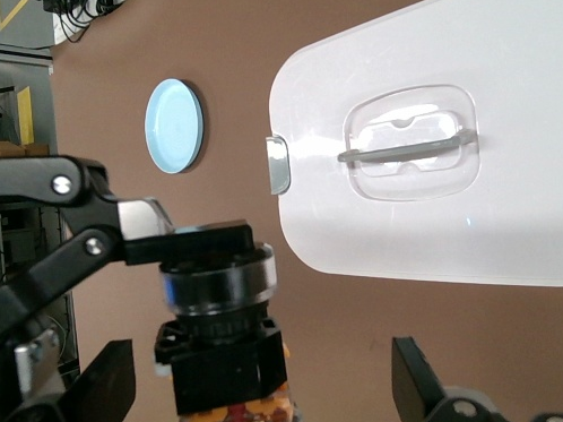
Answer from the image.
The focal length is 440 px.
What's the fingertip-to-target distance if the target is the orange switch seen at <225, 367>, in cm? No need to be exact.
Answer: 6 cm.
